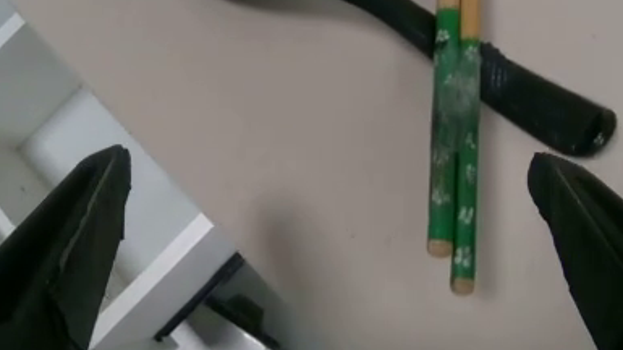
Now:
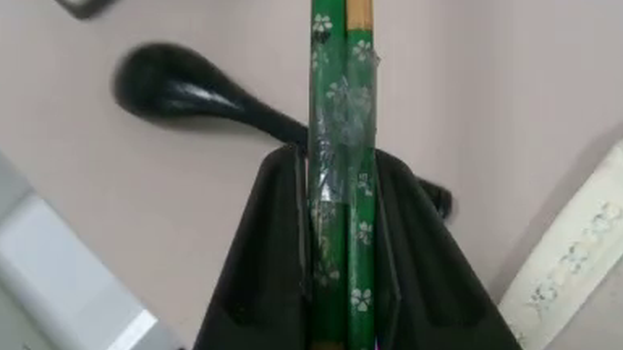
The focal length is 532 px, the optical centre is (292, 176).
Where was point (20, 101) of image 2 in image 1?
out of view
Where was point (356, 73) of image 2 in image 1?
moved
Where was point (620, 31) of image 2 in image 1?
out of view
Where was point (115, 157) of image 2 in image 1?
[182, 42]
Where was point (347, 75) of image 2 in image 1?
moved
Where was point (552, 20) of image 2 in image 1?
out of view
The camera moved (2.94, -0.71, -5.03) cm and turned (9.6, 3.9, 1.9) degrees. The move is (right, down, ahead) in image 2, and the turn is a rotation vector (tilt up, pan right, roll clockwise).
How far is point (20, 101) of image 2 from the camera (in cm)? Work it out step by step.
Same point in image 1: out of view, so can't triangulate
Depth by eye: about 29.8 cm
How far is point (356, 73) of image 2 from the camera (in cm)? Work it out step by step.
Same point in image 1: it moved, so can't triangulate
Depth by eye: about 13.1 cm
